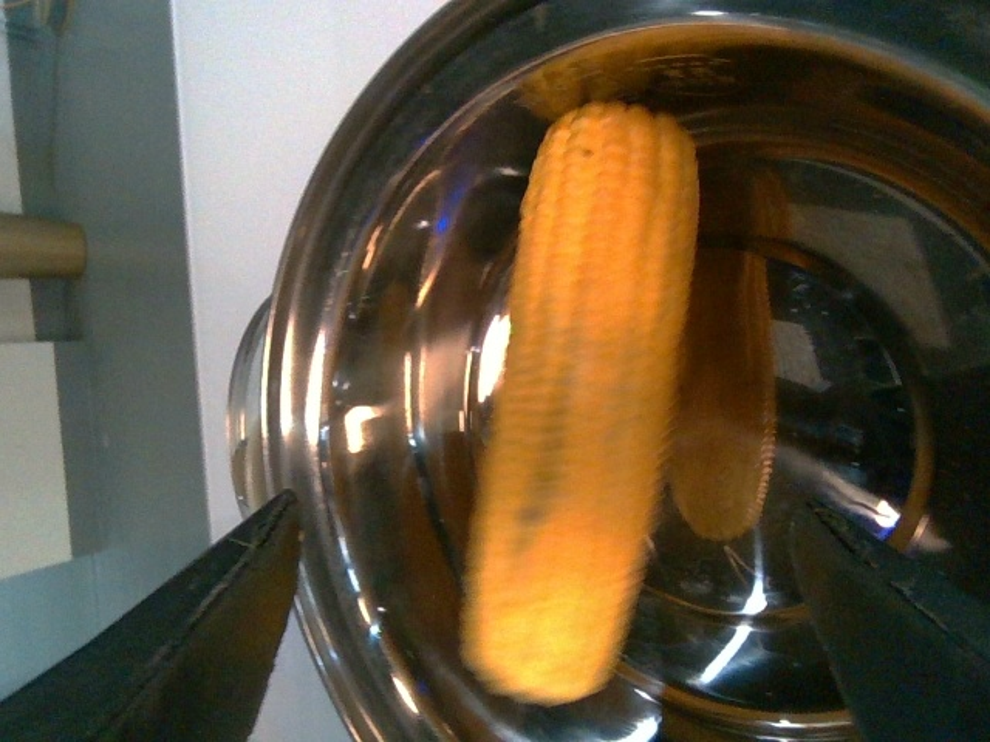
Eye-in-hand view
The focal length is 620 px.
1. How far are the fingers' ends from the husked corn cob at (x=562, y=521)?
Approximately 6.2 cm
